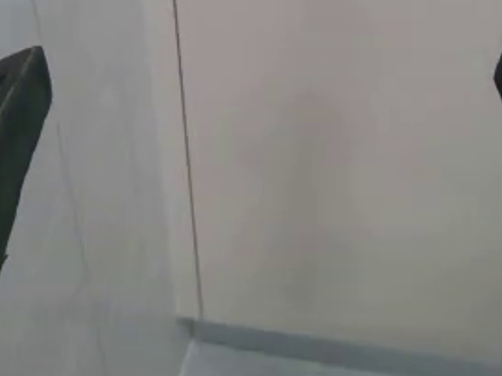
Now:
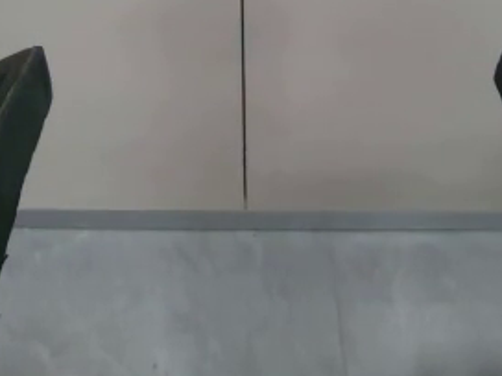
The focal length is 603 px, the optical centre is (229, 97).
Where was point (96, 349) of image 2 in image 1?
out of view
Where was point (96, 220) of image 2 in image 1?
[332, 353]
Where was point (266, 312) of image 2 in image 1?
out of view
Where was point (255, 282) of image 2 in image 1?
out of view
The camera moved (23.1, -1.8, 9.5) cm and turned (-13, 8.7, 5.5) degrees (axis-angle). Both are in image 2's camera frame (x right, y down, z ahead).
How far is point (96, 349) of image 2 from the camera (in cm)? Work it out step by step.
Match in image 1: out of view, so can't triangulate
Depth by eye: about 75.7 cm
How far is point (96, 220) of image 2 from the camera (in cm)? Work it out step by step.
Match in image 1: (332, 353)
Lens distortion: small
Without the rotation = (332, 353) rotated by (13, -8.7, -5.5) degrees = (251, 195)
Parallax in x = 251 - 96 = 155 px
Pixels from centre = 251 - 229 = 22 px
Depth = (focal length * move right - pixels from centre * move ahead) / parallax = (603 * 23.1 - 22 * 9.5) / 155 = (13929.3 - 209) / 155 = 13720.3 / 155 = 88.5 cm
